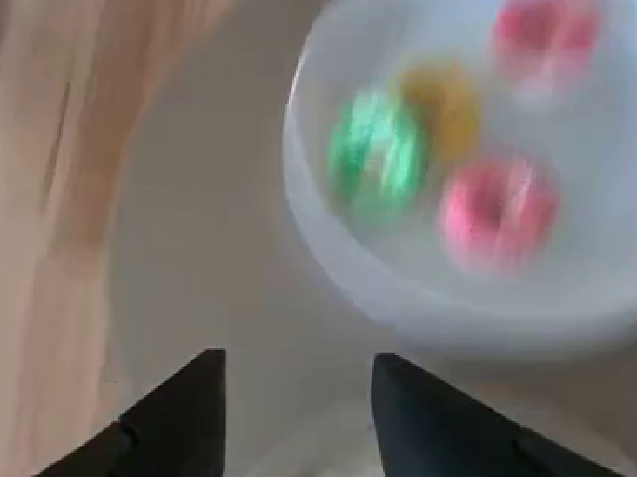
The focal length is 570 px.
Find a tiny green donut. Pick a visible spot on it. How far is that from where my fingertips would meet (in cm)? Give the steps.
Where the fingertips would meet: at (312, 382), depth ≈ 11.0 cm
Tiny green donut: at (378, 140), depth ≈ 27.3 cm
Forward = object depth − fingertip depth = 27.3 − 11.0 = 16.3 cm
Right of the fingertips ≈ 4.7 cm
Down from the fingertips ≈ -8.9 cm
Straight-line distance = √(forward² + right² + down²) = √(16.3² + 4.7² + (-8.9)²) = 19.2 cm
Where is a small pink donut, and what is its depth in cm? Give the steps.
Location: (496, 211)
Edge pixels: (443, 204), (554, 218)
Apparent size = √((554 − 443)² + (218 − 204)²) = 112 px
Real size ≈ 5.1 cm
Depth = focal length × real size / apparent size = 570 × 5.1 / 112 = 26.0 cm
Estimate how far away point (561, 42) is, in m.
0.259
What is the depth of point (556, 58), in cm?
25.9
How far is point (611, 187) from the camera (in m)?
0.256
